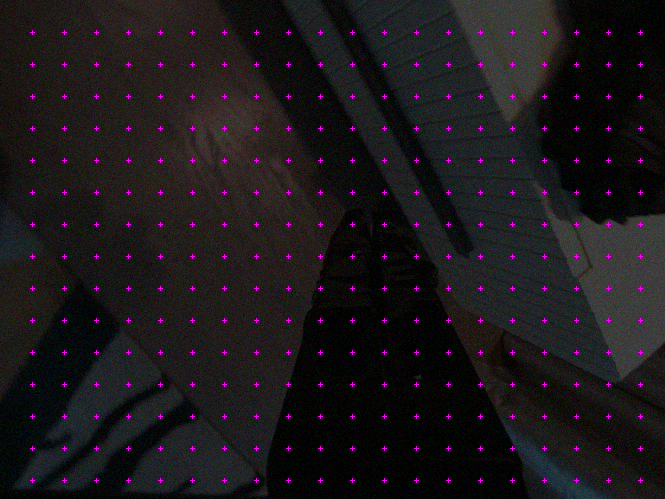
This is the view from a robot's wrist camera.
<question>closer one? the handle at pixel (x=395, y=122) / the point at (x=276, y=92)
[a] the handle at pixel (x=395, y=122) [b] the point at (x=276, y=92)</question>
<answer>[a]</answer>
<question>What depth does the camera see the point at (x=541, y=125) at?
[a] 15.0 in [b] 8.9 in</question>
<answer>[a]</answer>
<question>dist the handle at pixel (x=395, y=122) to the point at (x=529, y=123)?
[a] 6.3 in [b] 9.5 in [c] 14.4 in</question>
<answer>[a]</answer>
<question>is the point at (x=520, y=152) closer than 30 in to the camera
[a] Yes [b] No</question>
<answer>[a]</answer>
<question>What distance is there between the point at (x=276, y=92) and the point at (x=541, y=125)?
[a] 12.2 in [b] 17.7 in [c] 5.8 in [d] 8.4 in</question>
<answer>[b]</answer>
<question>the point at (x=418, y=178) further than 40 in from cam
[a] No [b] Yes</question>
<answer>[a]</answer>
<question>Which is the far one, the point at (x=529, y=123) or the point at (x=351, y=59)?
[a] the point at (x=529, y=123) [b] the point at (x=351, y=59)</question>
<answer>[b]</answer>
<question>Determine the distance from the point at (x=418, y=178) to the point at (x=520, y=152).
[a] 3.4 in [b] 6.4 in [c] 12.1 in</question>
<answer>[b]</answer>
